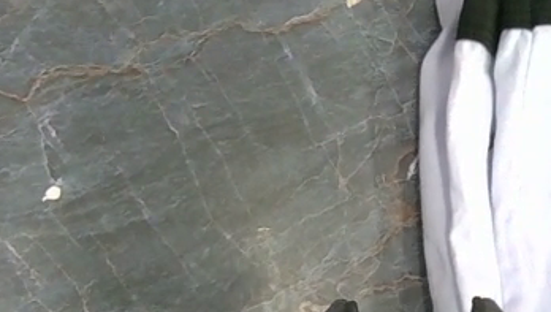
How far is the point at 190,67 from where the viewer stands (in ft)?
0.707

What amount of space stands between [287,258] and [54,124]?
0.075 meters

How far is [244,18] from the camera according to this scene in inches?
8.73

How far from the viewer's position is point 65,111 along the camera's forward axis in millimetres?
204

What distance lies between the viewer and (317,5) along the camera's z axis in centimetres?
22.9

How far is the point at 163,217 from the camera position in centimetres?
20.8

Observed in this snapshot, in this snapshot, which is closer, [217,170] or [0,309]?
[0,309]

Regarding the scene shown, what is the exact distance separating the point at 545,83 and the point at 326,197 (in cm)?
8.4

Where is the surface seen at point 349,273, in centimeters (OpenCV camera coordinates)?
(2.4, 3.8, 22.2)

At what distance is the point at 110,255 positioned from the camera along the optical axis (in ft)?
0.665

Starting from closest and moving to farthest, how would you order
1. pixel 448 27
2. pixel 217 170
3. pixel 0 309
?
pixel 0 309, pixel 217 170, pixel 448 27

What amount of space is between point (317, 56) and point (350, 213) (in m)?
0.052

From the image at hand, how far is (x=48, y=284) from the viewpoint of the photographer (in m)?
0.197

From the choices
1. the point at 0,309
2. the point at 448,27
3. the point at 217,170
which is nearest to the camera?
the point at 0,309

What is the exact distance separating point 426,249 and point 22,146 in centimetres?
12.2

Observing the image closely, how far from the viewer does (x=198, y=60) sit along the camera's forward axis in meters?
0.216

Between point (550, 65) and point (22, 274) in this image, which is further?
point (550, 65)

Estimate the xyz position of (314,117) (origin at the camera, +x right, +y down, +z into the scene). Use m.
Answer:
(0.013, -0.012, 0.225)

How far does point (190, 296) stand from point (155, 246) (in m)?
0.018

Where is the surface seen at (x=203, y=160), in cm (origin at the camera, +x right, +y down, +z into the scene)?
(-2.0, 0.2, 21.3)

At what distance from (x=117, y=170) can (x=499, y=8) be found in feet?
0.429

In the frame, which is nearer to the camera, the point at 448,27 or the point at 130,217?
the point at 130,217

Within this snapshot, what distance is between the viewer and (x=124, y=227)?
0.671 feet
